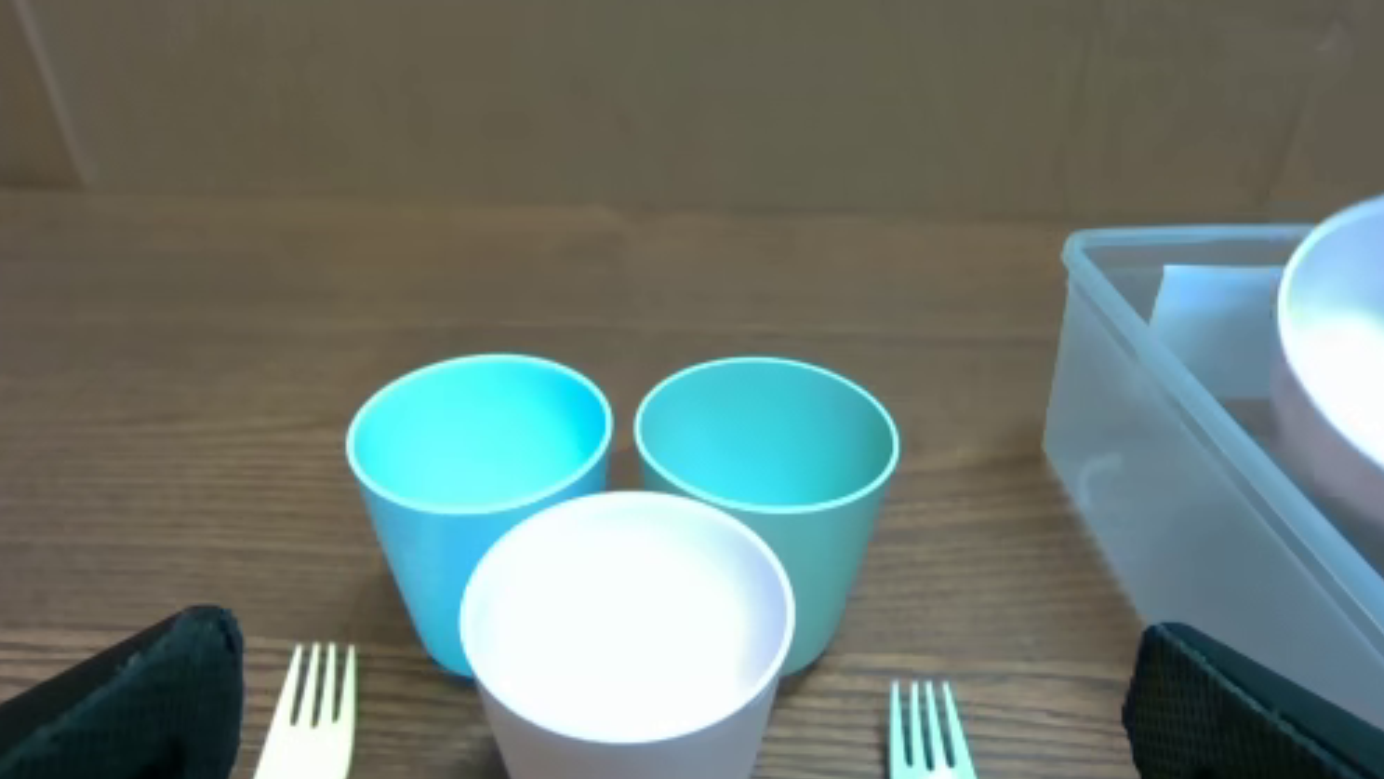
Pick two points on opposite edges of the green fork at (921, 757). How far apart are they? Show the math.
Physical size ≈ 2.3 cm
Endpoints: (892, 759), (970, 755)
Apparent size = √((970 - 892)² + (759 - 755)²) = 78 px
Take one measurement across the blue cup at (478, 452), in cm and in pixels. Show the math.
Physical size ≈ 7.7 cm
Endpoints: (394, 570), (544, 361)
Apparent size = √((544 - 394)² + (570 - 361)²) = 257 px
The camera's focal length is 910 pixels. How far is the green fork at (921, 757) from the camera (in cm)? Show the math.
Depth = focal length · physical size / apparent size = 910 · 2.3 / 78 = 26.8 cm
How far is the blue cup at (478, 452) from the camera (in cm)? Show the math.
Depth = focal length · physical size / apparent size = 910 · 7.7 / 257 = 27.3 cm
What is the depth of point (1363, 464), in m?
0.283
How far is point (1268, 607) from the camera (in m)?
0.247
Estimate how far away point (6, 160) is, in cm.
60.8
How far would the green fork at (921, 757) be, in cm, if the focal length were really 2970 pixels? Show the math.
Depth = focal length · physical size / apparent size = 2970 · 2.3 / 78 = 87.6 cm
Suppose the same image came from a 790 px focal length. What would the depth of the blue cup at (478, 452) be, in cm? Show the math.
Depth = focal length · physical size / apparent size = 790 · 7.7 / 257 = 23.7 cm
